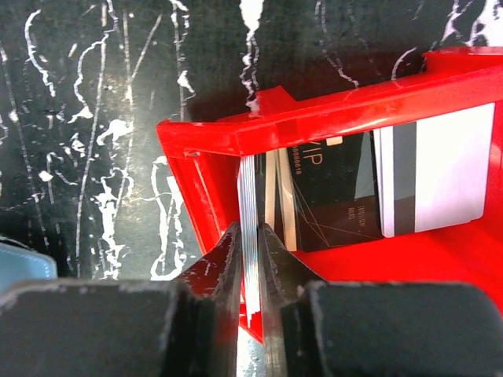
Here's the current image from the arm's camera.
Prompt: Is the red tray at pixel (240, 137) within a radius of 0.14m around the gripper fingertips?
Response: Yes.

